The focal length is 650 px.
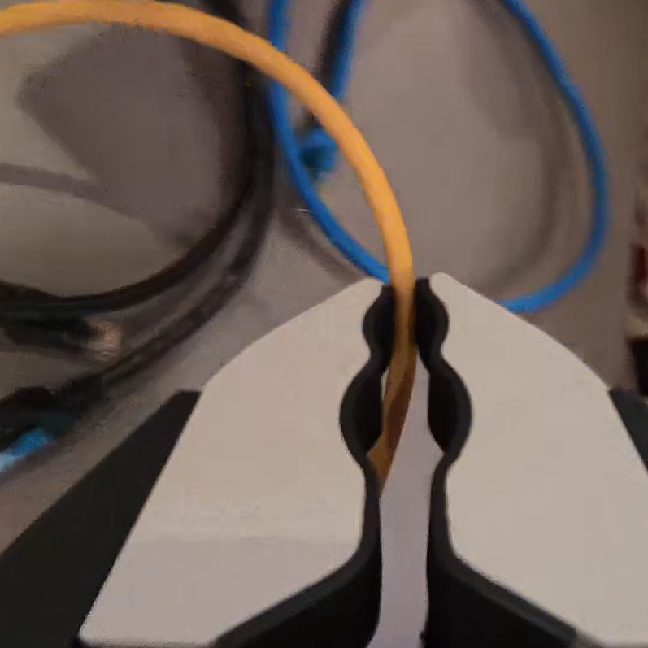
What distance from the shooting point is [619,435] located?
8.2 centimetres

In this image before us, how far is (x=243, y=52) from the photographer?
0.443 feet

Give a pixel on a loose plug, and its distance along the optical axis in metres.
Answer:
(5, 449), 0.188 metres

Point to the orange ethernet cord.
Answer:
(157, 16)

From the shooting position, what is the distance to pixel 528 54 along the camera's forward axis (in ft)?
0.97

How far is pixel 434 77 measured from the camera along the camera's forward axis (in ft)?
0.89

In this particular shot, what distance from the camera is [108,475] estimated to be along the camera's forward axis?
0.281ft
